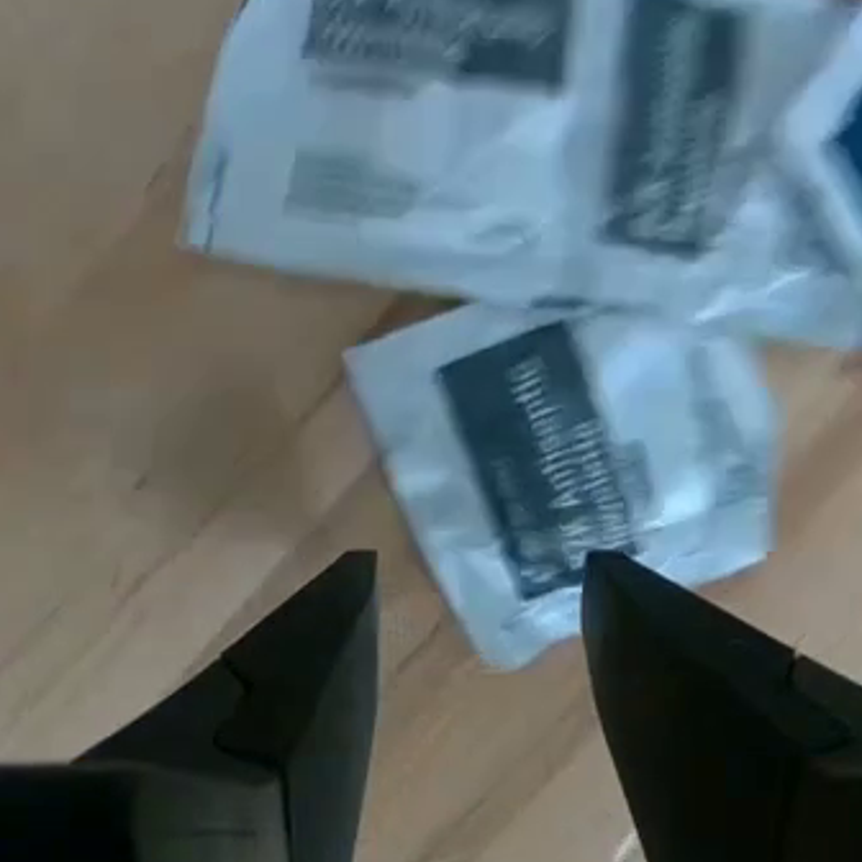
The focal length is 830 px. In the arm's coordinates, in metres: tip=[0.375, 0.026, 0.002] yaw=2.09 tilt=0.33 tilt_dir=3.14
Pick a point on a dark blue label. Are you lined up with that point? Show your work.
Dark blue label: pixel (565, 465)
Going straight down, the gripper lands at: (477, 564)
Offset right in the picture ~ 0.012 m
Offset up in the picture ~ 0.014 m
Picture right, in the arm's axes = (cos(yaw), sin(yaw)) = (cos(2.09), sin(2.09)) = (-0.496, 0.868)
Picture up, in the arm's axes = (-sin(yaw), cos(yaw)) = (-0.868, -0.496)
Move = offset right * picture right + offset up * picture up = 0.012 * (-0.496, 0.868) + 0.014 * (-0.868, -0.496) = (-0.018, 0.003) m
Target = tip + move = (0.375, 0.026) + (-0.018, 0.003) = (0.357, 0.029) m
Distance to move = sqrt((-0.018)**2 + 0.003**2) = 0.018 m
Lined up (within 0.02 m)? 0.018 < 0.02, so yes
